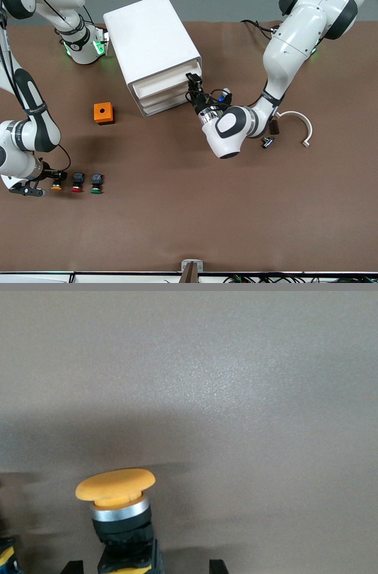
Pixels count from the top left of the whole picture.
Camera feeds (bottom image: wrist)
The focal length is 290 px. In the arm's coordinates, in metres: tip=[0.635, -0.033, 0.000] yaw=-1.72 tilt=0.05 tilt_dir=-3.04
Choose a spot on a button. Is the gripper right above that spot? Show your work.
Button: at (121, 532)
Spot straight below the gripper: (145, 571)
Error right in the picture: about -0.010 m
Error up in the picture: about 0.029 m
Picture right, in the arm's axes = (cos(yaw), sin(yaw)) = (cos(-1.72), sin(-1.72)) = (-0.149, -0.989)
Picture up, in the arm's axes = (-sin(yaw), cos(yaw)) = (0.989, -0.149)
Move = error right * picture right + error up * picture up = -0.010 * (-0.149, -0.989) + 0.029 * (0.989, -0.149) = (0.030, 0.006) m
Target = tip + move = (0.635, -0.033) + (0.030, 0.006) = (0.665, -0.027) m
Length of the move = sqrt(0.030^2 + 0.006^2) = 0.031 m
Lined up (within 0.02 m)? 0.031 >= 0.02, so no
